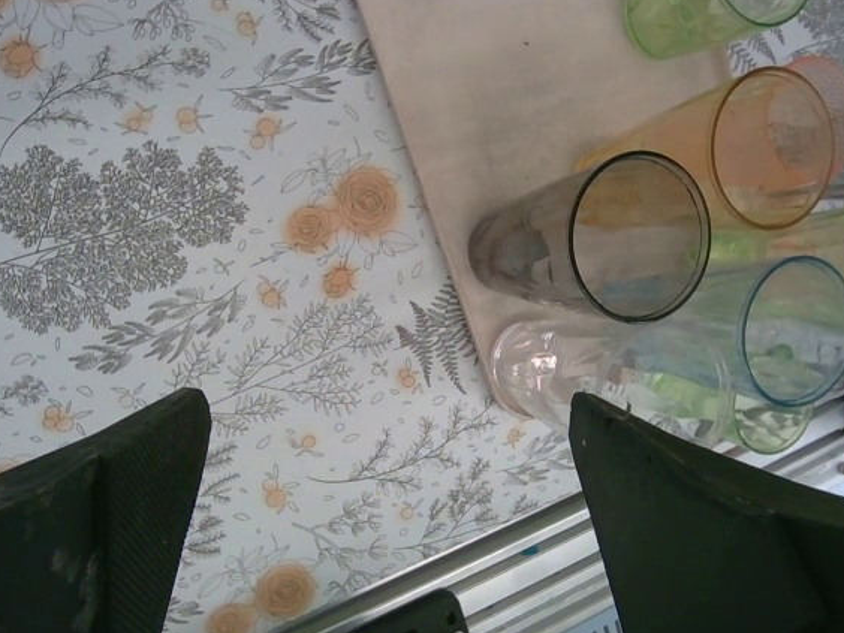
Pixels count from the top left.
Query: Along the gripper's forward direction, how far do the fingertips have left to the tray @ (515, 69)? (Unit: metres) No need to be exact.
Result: about 0.32 m
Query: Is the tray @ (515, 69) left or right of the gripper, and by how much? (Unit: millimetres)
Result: right by 88 mm
